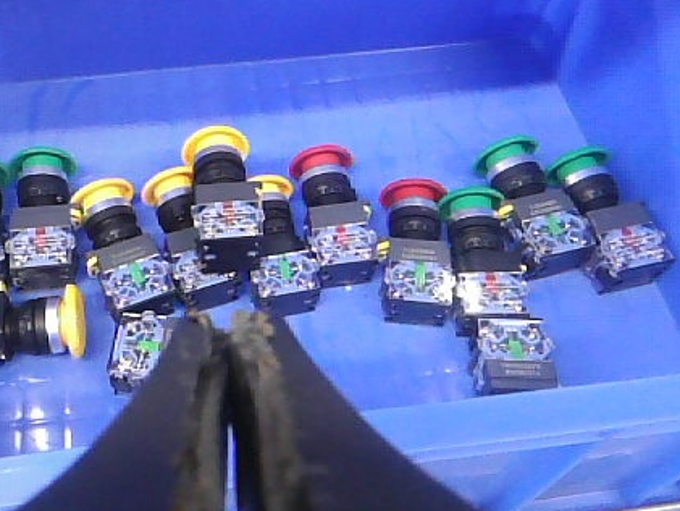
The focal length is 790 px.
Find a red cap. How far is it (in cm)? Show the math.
Pixel: (409, 188)
Endpoints: (379, 195), (443, 187)
Apparent size = √((443 − 379)² + (195 − 187)²) = 64 px
Physical size ≈ 3.5 cm
Depth = focal length × physical size / apparent size = 790 × 3.5 / 64 = 43.2 cm
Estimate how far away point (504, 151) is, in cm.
46.4
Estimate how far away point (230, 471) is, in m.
0.11
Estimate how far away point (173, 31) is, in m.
0.51
